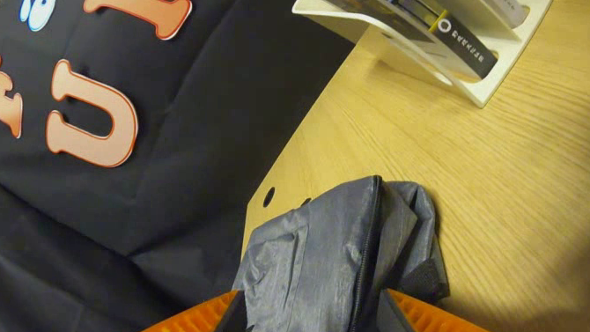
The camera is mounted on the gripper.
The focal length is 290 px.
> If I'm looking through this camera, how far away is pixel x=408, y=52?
I'd say 21.6 cm.
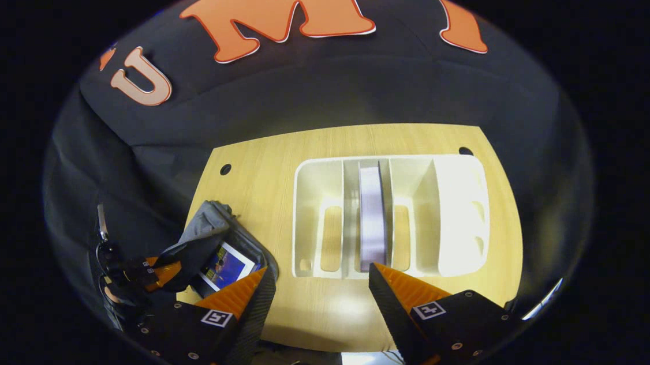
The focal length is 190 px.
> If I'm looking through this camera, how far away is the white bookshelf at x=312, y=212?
I'd say 40.8 cm.
